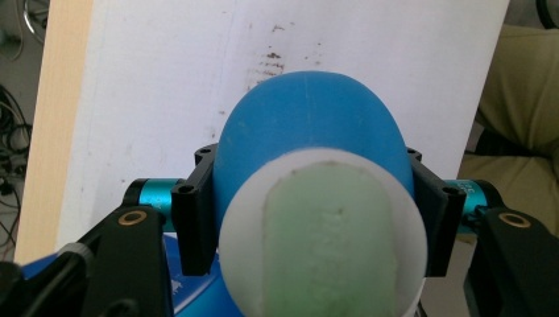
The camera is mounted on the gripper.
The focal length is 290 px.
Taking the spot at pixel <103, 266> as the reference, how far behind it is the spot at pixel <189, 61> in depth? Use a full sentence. Taking the spot at pixel <103, 266> as the reference, the spot at pixel <189, 61> is farther away by 0.309 meters.
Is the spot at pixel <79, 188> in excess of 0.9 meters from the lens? no
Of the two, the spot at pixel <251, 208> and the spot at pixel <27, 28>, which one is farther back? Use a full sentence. Between the spot at pixel <27, 28> and the spot at pixel <251, 208>, the one that lies farther from the camera is the spot at pixel <27, 28>.
